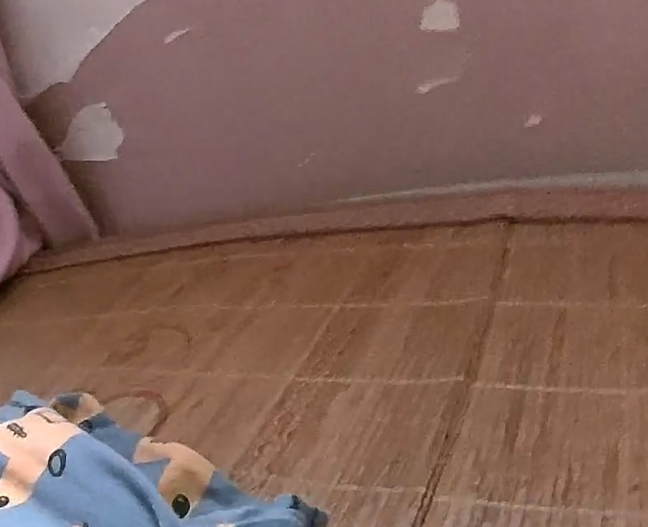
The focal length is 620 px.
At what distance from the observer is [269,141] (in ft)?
1.705

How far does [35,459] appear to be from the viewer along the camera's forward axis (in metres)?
0.191

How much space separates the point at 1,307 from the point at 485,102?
17.18 inches

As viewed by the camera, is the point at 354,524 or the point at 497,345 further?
the point at 497,345

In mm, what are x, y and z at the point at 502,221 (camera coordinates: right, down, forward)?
(114, -30, 385)

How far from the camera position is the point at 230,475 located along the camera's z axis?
235 mm

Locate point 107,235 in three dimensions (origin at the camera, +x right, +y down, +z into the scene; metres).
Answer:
(-0.223, -0.035, 0.621)

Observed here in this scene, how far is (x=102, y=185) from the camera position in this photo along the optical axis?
1.983 feet

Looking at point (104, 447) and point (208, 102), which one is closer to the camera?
point (104, 447)

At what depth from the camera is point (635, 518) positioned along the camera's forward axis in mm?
170

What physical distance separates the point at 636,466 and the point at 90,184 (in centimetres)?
56.5

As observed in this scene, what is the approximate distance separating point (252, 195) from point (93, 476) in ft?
1.266

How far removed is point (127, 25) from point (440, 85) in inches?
10.95

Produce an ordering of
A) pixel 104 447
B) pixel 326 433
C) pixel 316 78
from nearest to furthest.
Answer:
pixel 104 447 → pixel 326 433 → pixel 316 78

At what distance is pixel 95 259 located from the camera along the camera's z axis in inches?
20.58

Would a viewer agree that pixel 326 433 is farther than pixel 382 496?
Yes

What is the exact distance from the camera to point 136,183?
0.587 m

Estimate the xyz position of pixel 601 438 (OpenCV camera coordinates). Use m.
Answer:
(0.103, 0.059, 0.206)

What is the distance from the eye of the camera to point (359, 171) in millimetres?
502

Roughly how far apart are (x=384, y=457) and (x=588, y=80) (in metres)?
0.319

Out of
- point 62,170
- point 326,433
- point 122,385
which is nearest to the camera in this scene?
point 326,433

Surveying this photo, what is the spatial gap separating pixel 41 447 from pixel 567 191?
0.351 metres

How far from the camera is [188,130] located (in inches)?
21.35
